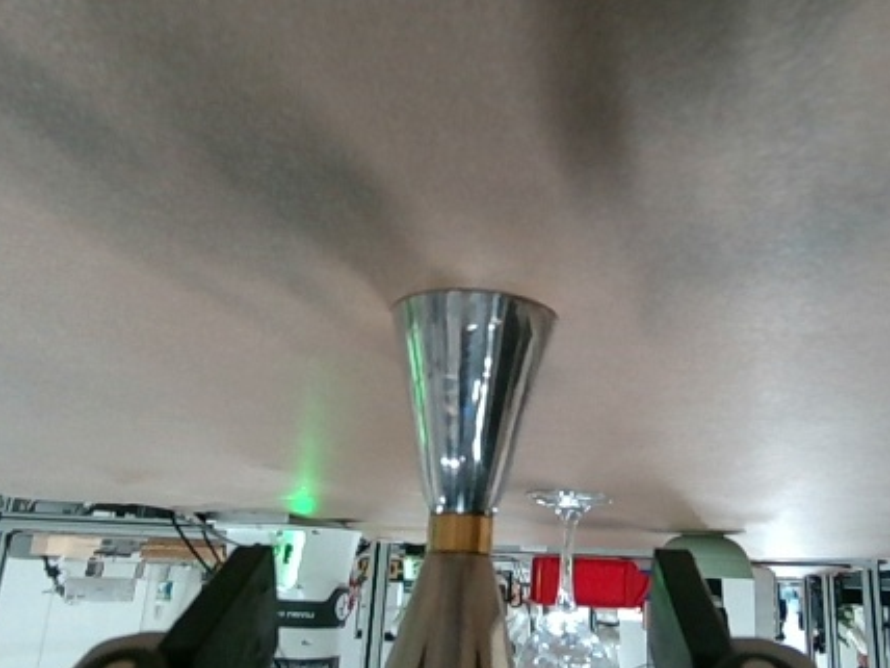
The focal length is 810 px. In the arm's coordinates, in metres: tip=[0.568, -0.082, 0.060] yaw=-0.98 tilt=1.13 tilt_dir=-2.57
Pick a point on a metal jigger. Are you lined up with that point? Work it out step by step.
Metal jigger: pixel (470, 398)
Going straight down, the gripper lands at: (461, 609)
Offset right in the image ≈ 0.000 m
Offset up in the image ≈ -0.006 m (measured parallel to the ground, though from here the point appears above the landing spot)
Image right, in the arm's axes = (cos(yaw), sin(yaw)) = (cos(-0.98), sin(-0.98)) = (0.557, -0.830)
Image up, in the arm's axes = (-sin(yaw), cos(yaw)) = (0.830, 0.557)
Move = offset right · image right + offset up · image up = 0.000 · (0.557, -0.830) + (-0.006) · (0.830, 0.557) = (-0.005, -0.003) m
Target = tip + move = (0.568, -0.082) + (-0.005, -0.003) = (0.563, -0.085) m
Length of the move = √((-0.005)² + (-0.003)²) = 0.006 m
Lined up (within 0.02 m)? 0.006 < 0.02, so yes
